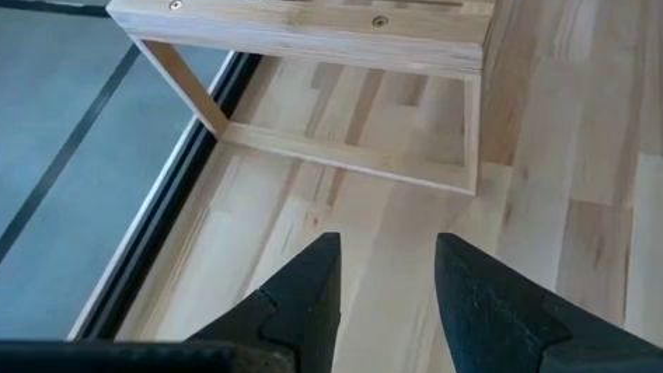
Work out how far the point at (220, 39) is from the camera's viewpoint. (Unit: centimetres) approx. 29.1 cm
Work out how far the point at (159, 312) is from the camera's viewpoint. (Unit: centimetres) approx. 38.5 cm
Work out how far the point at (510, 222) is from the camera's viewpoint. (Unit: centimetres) approx. 34.1 cm
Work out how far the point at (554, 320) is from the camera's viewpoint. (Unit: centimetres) approx. 6.4 cm
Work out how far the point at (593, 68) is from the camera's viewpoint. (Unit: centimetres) approx. 38.4 cm
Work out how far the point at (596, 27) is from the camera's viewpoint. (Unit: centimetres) approx. 40.3 cm
